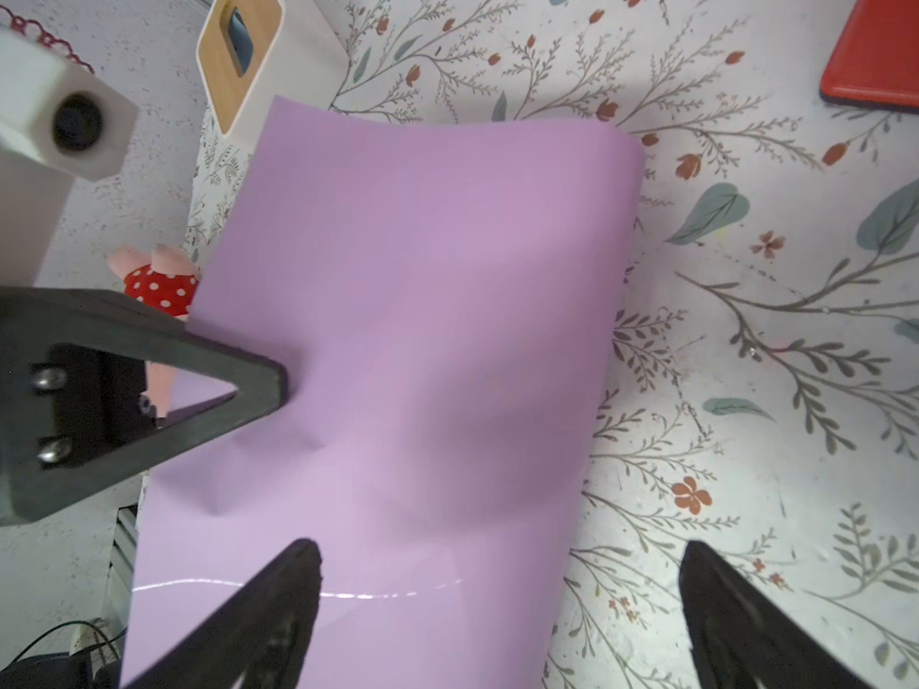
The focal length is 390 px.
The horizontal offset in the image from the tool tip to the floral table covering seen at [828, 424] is 12.1 centimetres right.
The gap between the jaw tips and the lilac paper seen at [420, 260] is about 9.9 centimetres.
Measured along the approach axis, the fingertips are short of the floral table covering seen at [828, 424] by 5.6 centimetres.
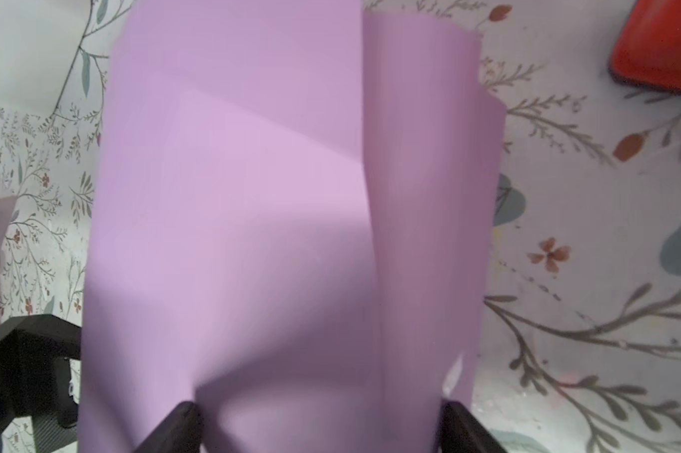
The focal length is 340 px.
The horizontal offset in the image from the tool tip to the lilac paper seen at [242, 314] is 1.9 centimetres left.
